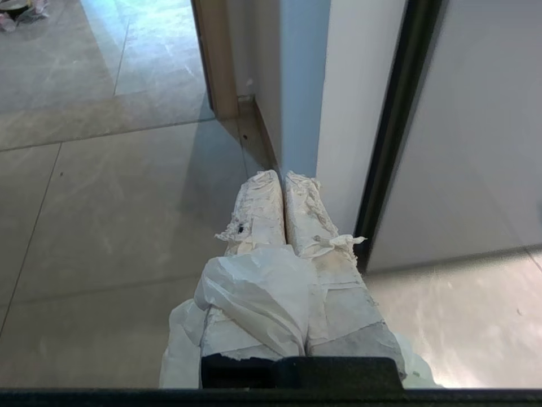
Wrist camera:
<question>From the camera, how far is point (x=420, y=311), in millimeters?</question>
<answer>803 mm</answer>
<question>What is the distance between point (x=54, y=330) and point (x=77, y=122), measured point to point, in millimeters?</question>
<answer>815 mm</answer>
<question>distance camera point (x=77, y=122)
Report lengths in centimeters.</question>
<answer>130.3 cm</answer>
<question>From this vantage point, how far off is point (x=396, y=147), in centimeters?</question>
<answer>57.4 cm</answer>
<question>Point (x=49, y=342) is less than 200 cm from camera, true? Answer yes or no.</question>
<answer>yes</answer>
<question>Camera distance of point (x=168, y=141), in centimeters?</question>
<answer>121.5 cm</answer>
